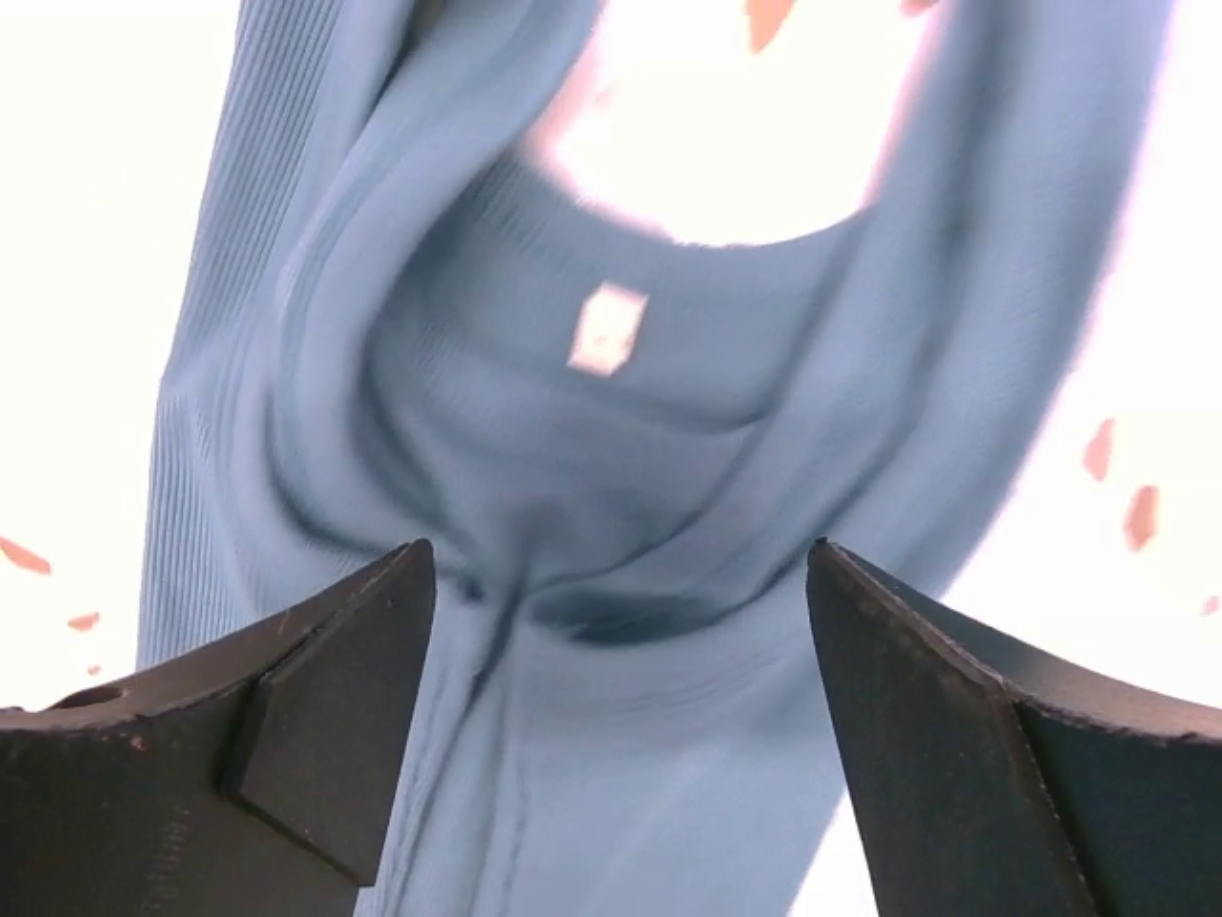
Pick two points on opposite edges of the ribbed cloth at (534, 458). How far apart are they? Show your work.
Real size ~ 21.7 cm
Edges: (153, 458), (1022, 458)
Size in pixels = 1022 - 153 = 869 px
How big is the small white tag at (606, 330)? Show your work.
Real size ~ 2.1 cm
Edges: (593, 372), (620, 287)
Size in pixels = sqrt((620 - 593)**2 + (372 - 287)**2) = 89 px
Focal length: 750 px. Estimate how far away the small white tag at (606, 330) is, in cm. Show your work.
Distance from the camera = focal length * real size / size in pixels = 750 * 2.1 / 89 = 17.7 cm
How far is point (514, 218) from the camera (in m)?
0.171
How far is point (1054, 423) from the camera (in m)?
0.187
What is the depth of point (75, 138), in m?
0.164
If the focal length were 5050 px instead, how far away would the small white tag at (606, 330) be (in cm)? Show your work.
Distance from the camera = focal length * real size / size in pixels = 5050 * 2.1 / 89 = 119.2 cm
